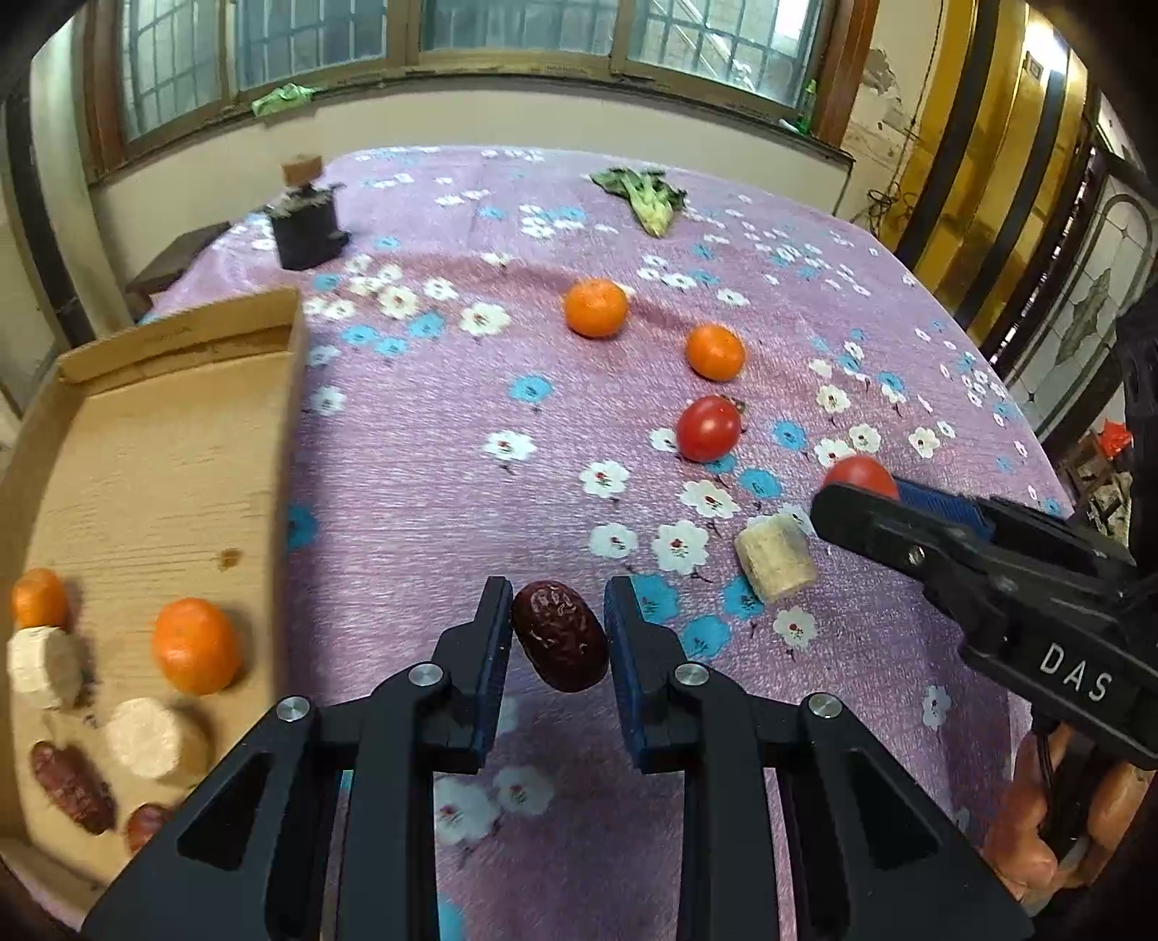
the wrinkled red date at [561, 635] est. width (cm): 2
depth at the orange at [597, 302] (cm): 23
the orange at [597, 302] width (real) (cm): 4
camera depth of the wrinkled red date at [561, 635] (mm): 108
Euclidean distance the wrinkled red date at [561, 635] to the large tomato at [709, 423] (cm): 12
